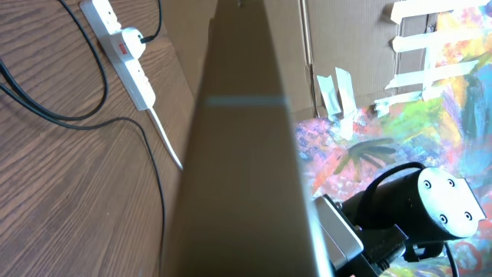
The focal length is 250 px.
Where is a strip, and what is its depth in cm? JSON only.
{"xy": [458, 69], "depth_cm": 94.1}
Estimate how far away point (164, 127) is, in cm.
61.5
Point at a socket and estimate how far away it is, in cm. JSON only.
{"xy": [124, 47], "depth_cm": 41.8}
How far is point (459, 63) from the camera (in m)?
0.928
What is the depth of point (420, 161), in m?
1.186
